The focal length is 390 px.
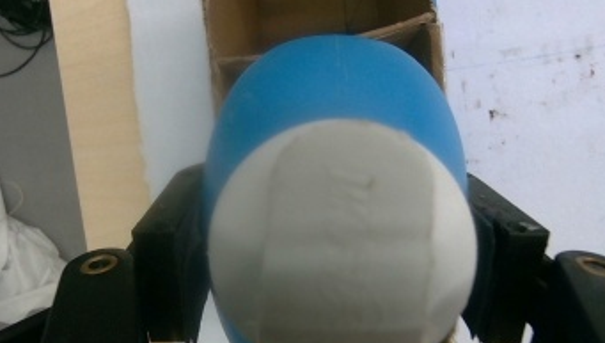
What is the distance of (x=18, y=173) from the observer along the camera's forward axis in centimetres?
110.4

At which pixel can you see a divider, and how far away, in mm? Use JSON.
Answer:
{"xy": [407, 25], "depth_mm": 162}

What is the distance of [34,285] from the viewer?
1074 mm

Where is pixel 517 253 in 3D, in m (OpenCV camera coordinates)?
(0.041, 0.016, 0.075)

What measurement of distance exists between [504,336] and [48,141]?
4.219 feet

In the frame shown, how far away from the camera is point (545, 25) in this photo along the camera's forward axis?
31.4cm

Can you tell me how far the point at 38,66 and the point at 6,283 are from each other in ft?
2.094

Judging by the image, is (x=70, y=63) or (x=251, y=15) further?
(x=70, y=63)

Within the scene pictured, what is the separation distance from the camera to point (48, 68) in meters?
1.078

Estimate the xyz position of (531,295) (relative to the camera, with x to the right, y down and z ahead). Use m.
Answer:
(0.045, 0.025, 0.077)

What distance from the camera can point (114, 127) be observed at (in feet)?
1.210

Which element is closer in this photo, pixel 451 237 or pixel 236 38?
pixel 451 237

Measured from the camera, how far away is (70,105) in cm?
37.5

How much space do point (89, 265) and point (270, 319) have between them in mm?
36

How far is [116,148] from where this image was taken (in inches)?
14.56

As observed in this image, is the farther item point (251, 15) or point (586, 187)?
point (586, 187)

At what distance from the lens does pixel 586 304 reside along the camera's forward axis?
0.062 meters

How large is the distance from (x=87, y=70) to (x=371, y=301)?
400 millimetres
